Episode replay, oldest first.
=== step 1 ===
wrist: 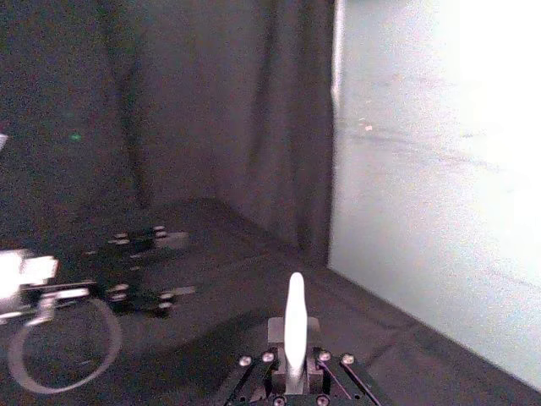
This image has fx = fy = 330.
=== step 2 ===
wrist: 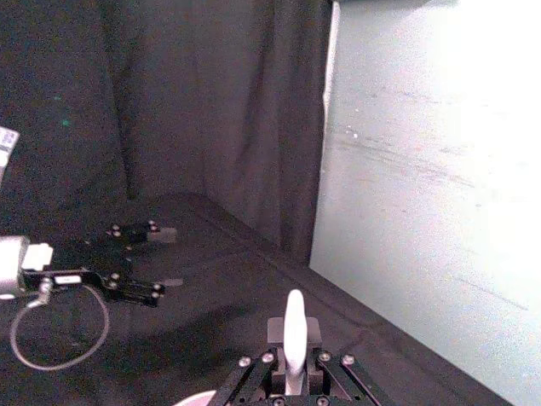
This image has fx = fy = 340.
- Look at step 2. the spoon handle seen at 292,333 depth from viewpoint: 0.140 metres
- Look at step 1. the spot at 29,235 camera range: 0.695 metres
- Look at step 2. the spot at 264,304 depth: 0.489 metres
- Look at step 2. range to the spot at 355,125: 0.820 metres
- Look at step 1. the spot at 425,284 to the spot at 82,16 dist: 0.895 metres
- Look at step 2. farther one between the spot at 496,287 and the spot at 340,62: the spot at 340,62
